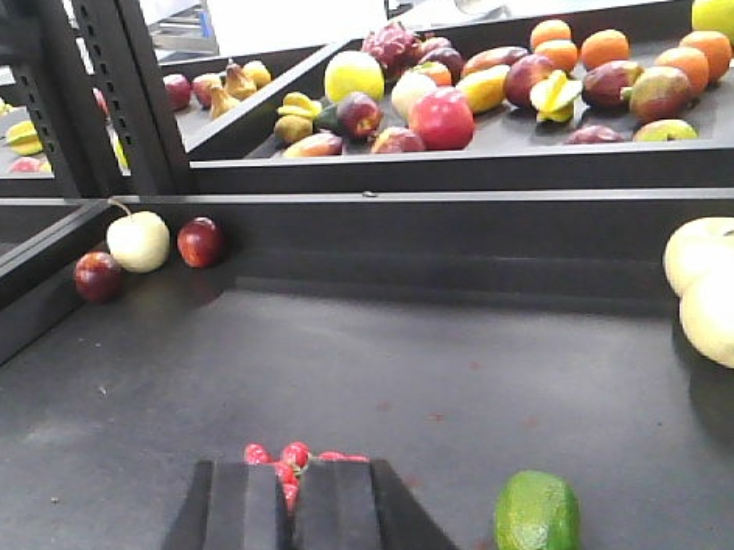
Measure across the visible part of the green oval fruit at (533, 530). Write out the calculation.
Real size ≈ 4.8 cm
Opposite edges: (495, 530), (579, 530)
Size in pixels = 579 − 495 = 84 px
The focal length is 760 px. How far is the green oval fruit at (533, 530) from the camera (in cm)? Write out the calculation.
Distance from the camera = focal length × real size ÷ size in pixels = 760 × 4.8 ÷ 84 = 43.4 cm
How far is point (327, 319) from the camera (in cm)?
82.3
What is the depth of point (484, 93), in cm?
125.0
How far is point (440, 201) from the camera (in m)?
0.856
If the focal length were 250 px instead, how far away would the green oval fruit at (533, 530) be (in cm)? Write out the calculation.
Distance from the camera = focal length × real size ÷ size in pixels = 250 × 4.8 ÷ 84 = 14.3 cm
